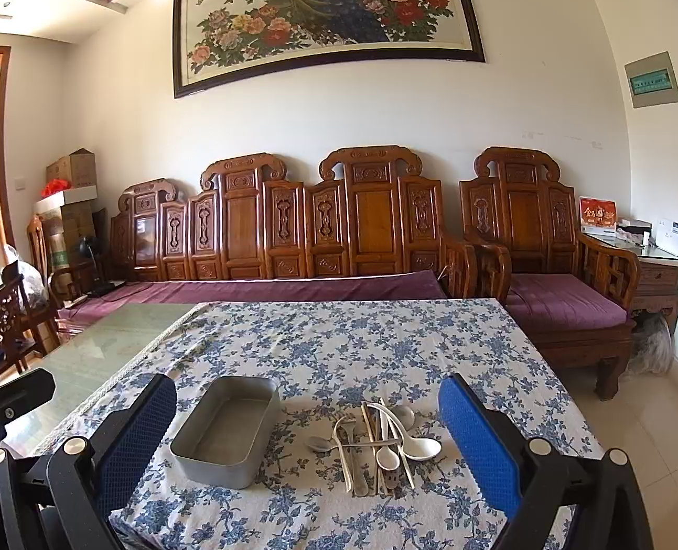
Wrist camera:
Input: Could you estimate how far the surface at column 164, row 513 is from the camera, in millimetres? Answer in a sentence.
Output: The z-distance from the camera to the surface at column 164, row 513 is 294 mm.
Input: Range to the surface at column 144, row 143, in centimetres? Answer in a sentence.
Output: From the lens, the surface at column 144, row 143 is about 171.9 cm away.
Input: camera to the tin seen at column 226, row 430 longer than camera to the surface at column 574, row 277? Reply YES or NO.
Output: NO.
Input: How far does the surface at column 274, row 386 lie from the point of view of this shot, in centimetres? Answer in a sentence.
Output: Along the camera's viewing axis, the surface at column 274, row 386 is 52.9 cm out.
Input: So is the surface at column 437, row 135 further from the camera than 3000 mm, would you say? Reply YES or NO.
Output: NO.
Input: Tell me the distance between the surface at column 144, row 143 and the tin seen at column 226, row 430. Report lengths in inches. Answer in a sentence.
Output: The real-world distance between the surface at column 144, row 143 and the tin seen at column 226, row 430 is approximately 79.1 in.
